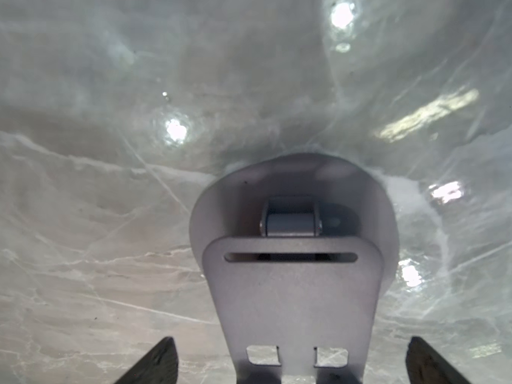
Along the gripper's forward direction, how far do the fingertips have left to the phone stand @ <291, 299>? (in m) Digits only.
0.007
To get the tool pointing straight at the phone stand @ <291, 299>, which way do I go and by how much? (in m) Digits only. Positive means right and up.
(-0.001, 0.017)
